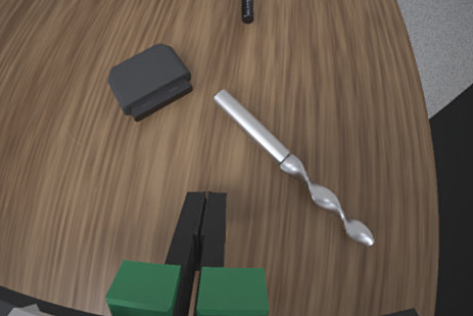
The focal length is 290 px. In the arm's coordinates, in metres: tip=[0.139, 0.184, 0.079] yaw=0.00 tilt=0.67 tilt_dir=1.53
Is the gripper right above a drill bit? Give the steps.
Drill bit: pixel (290, 165)
Going straight down, the gripper lands at: (207, 209)
Offset right in the image ~ 0.038 m
Offset up in the image ~ 0.021 m
Image right, in the arm's axes = (cos(yaw), sin(yaw)) = (cos(0.00), sin(0.00)) = (1.000, 0.000)
Image up, in the arm's axes = (-sin(yaw), cos(yaw)) = (0.000, 1.000)
Move = offset right * image right + offset up * image up = 0.038 * (1.000, 0.000) + 0.021 * (0.000, 1.000) = (0.038, 0.021) m
Target = tip + move = (0.139, 0.184) + (0.038, 0.021) = (0.177, 0.205) m
Distance to move = sqrt(0.038**2 + 0.021**2) = 0.043 m
Lined up (within 0.02 m)? 0.043 >= 0.02, so no
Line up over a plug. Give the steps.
Plug: pixel (149, 81)
Going straight down, the gripper lands at: (207, 209)
Offset right in the image ~ -0.034 m
Offset up in the image ~ 0.062 m
Image right, in the arm's axes = (cos(yaw), sin(yaw)) = (cos(0.00), sin(0.00)) = (1.000, 0.000)
Image up, in the arm's axes = (-sin(yaw), cos(yaw)) = (0.000, 1.000)
Move = offset right * image right + offset up * image up = -0.034 * (1.000, 0.000) + 0.062 * (0.000, 1.000) = (-0.034, 0.062) m
Target = tip + move = (0.139, 0.184) + (-0.034, 0.062) = (0.105, 0.246) m
Distance to move = sqrt((-0.034)**2 + 0.062**2) = 0.071 m
Lined up to begin with (within 0.02 m)? 0.071 >= 0.02, so no
